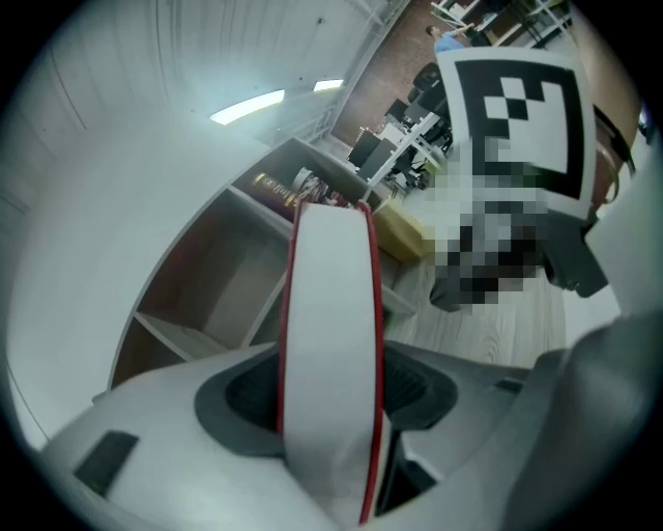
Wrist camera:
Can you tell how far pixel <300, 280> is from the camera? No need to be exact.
8 cm
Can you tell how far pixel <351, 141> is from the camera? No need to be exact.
395 cm
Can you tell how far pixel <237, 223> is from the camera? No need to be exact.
38 cm
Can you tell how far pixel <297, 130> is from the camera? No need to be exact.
280 cm
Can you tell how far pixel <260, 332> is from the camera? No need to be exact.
33 cm
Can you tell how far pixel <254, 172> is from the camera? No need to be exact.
32 cm
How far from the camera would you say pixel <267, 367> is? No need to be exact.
6 cm
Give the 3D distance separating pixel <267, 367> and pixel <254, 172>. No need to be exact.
40 cm
